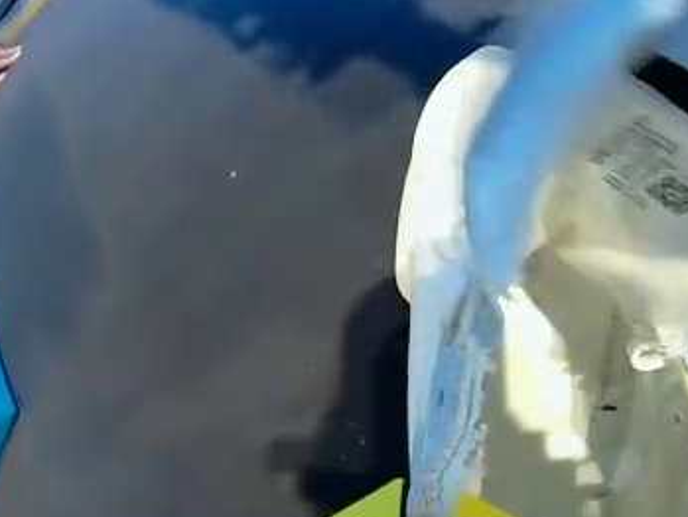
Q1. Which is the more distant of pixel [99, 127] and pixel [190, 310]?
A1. pixel [99, 127]

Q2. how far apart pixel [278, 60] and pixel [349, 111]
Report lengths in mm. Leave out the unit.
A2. 74

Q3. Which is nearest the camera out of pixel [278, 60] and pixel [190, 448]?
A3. pixel [190, 448]

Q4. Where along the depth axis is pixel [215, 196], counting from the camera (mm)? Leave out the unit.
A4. 232

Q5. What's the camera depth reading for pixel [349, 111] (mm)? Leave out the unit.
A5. 228

